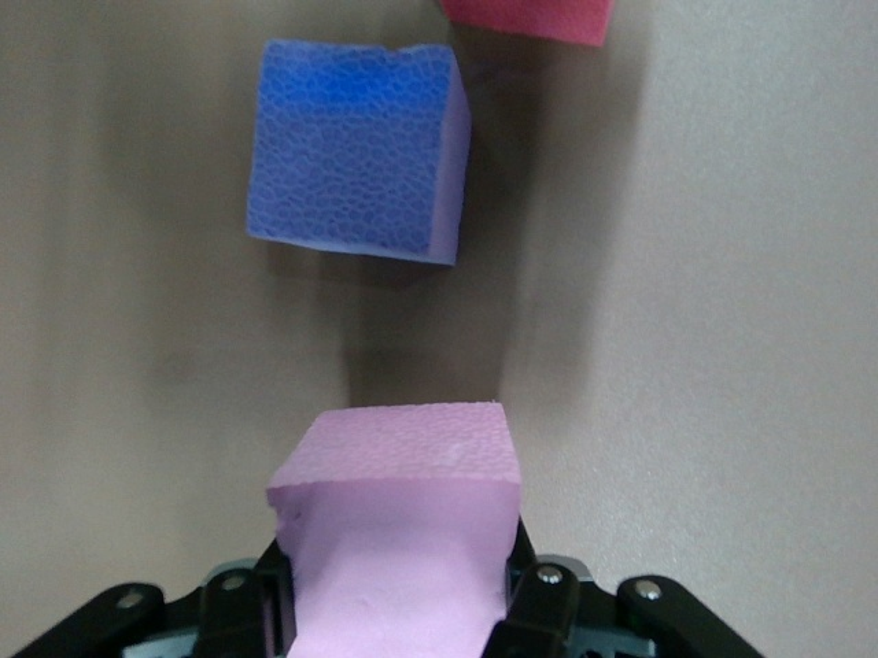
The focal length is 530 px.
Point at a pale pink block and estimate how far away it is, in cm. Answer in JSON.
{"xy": [394, 499], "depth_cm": 12.6}
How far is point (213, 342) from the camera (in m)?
0.23
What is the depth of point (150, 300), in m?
0.24
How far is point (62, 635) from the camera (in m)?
0.10
